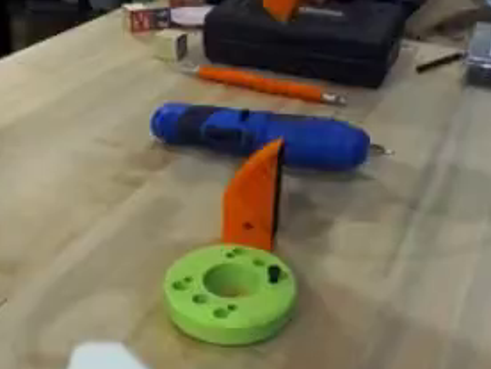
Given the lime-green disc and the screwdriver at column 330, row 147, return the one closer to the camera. The lime-green disc
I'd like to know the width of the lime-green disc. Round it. 3 inches
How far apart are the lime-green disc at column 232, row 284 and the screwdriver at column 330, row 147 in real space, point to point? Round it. 8 inches
